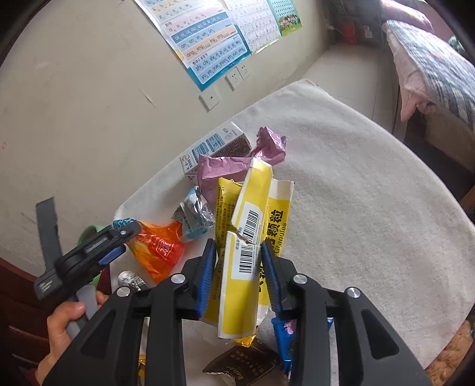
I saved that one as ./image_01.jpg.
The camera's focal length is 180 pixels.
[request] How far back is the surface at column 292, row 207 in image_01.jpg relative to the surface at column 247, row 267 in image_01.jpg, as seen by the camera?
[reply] 4.6 inches
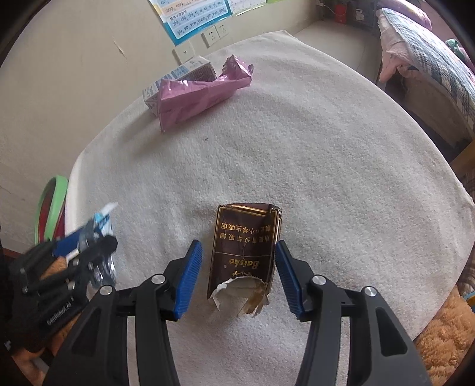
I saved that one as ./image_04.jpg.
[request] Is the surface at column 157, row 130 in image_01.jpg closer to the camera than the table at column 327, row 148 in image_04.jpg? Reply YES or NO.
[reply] NO
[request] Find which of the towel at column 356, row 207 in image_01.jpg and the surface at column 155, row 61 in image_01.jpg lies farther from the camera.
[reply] The surface at column 155, row 61 in image_01.jpg
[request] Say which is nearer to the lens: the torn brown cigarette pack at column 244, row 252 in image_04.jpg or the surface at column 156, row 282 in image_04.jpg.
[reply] The surface at column 156, row 282 in image_04.jpg
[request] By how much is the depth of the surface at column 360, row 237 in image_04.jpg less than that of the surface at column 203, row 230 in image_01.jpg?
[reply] 3.8 inches
